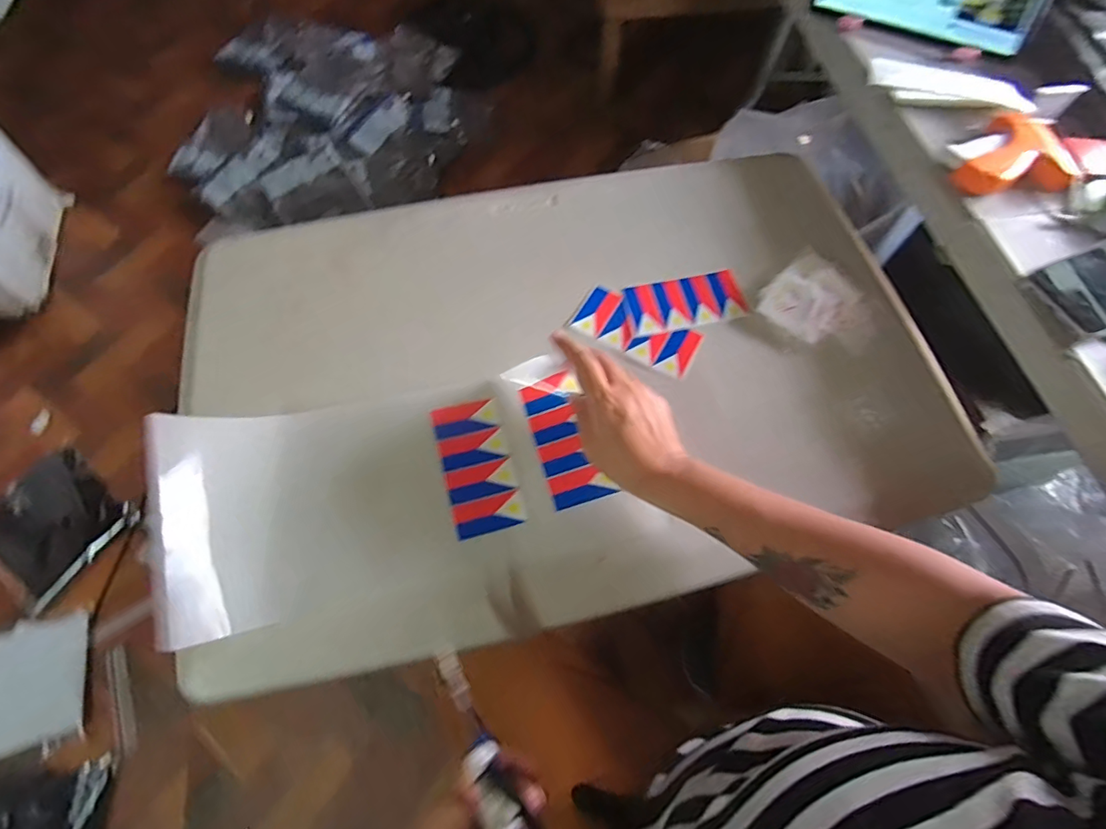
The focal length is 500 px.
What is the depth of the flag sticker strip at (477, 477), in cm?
45.7
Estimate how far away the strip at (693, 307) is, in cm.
53.6
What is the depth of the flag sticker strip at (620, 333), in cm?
52.4
